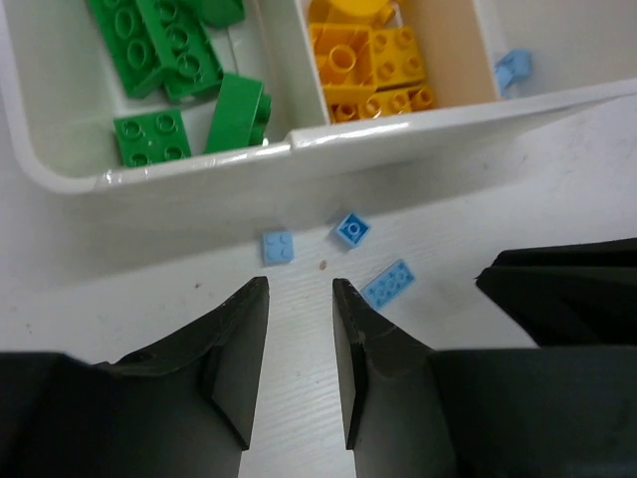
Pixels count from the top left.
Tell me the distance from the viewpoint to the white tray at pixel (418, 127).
That's 14.0cm.

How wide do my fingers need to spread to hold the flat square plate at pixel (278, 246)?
1.7cm

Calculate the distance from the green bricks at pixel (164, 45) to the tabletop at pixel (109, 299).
Approximately 12.7cm.

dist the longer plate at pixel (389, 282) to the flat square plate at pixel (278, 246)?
Just about 7.0cm.

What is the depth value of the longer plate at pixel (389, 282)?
About 23.1cm.

